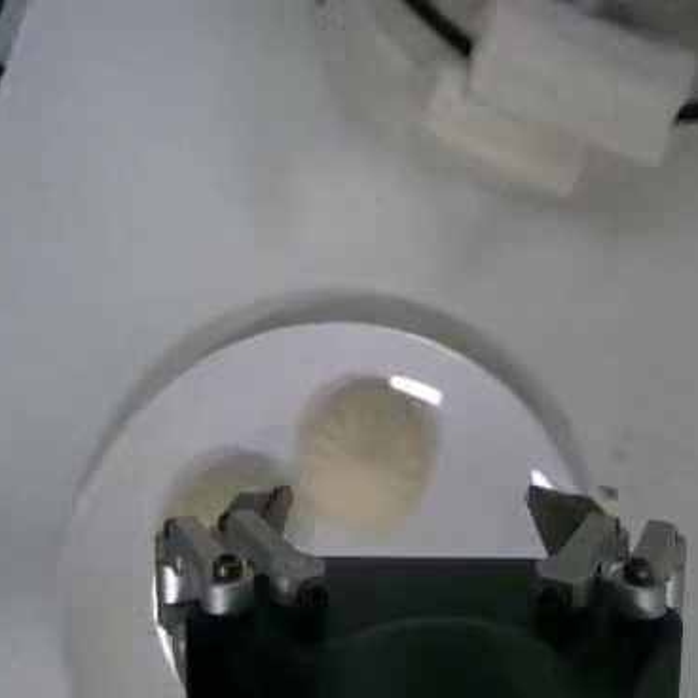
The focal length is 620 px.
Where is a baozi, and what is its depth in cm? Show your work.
Location: (365, 446)
Edge pixels: (365, 530), (370, 378)
Apparent span = sqrt((370 - 365)^2 + (530 - 378)^2) = 152 px
True span ≈ 9.5 cm
Depth = focal length * true span / apparent span = 620 * 9.5 / 152 = 38.8 cm
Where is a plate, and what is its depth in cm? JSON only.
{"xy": [150, 437], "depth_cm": 35.9}
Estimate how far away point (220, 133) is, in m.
0.401
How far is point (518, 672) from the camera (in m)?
0.124
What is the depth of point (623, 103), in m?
0.222
